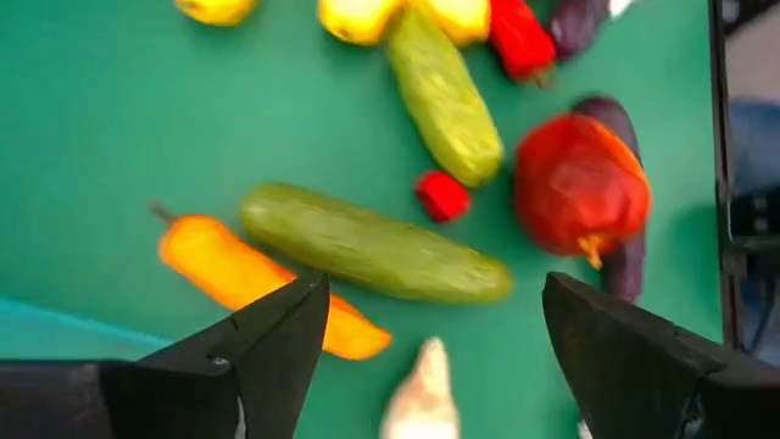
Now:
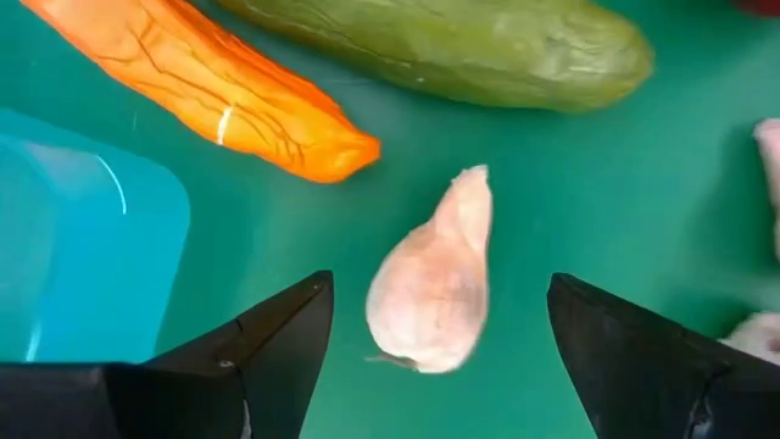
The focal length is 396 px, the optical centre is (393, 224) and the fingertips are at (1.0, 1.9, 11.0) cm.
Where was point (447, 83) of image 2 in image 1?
[417, 296]
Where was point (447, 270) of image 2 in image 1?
[433, 404]
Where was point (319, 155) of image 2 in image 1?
[356, 343]
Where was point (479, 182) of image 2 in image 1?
[438, 347]
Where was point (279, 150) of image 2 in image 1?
[335, 343]
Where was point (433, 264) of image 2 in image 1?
[423, 402]
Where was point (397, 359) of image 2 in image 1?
out of view
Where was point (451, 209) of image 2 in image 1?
[426, 365]
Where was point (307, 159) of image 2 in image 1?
[349, 346]
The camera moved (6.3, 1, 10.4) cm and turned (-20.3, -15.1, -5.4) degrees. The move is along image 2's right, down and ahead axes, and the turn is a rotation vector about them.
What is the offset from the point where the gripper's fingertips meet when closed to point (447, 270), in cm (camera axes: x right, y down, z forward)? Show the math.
Same point in image 1: (433, 404)
Lens distortion: small
With the camera's turn undone = (433, 404) rotated by (20.3, 15.1, 5.4) degrees = (525, 265)
Shift in x = 525 - 447 = 78 px
Pixels from centre = 525 - 393 = 132 px
Depth = (focal length * move right - pixels from centre * move ahead) / shift = (396 * 6.3 - 132 * 10.4) / 78 = (2494.8 - 1372.8) / 78 = 1122 / 78 = 14.4 cm
Right of the camera = (x - centre x) * depth / focal length = (447 - 393) * 14.4 / 396 = 2.0 cm
Down from the camera = (y - centre y) * depth / focal length = (270 - 224) * 14.4 / 396 = 1.7 cm
From the fingertips = (right, down, depth) - fingertips = (2.0, 1.7, 14.4) - (1.0, 1.9, 11.0) = (1.0, -0.2, 3.4) cm
Would closing now pinch that exact spot? no
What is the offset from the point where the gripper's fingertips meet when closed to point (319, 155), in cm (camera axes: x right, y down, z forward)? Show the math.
Same point in image 1: (356, 343)
Lens distortion: small
With the camera's turn undone = (356, 343) rotated by (20.3, 15.1, 5.4) degrees = (457, 200)
Shift in x = 457 - 319 = 138 px
Pixels from centre = 457 - 393 = 64 px
Depth = (focal length * move right - pixels from centre * move ahead) / shift = (396 * 6.3 - 64 * 10.4) / 138 = (2494.8 - 665.6) / 138 = 1829.2 / 138 = 13.3 cm
Right of the camera = (x - centre x) * depth / focal length = (319 - 393) * 13.3 / 396 = -2.5 cm
Down from the camera = (y - centre y) * depth / focal length = (155 - 224) * 13.3 / 396 = -2.3 cm
From the fingertips = (right, down, depth) - fingertips = (-2.5, -2.3, 13.3) - (1.0, 1.9, 11.0) = (-3.5, -4.2, 2.3) cm
Would closing now pinch that exact spot? no
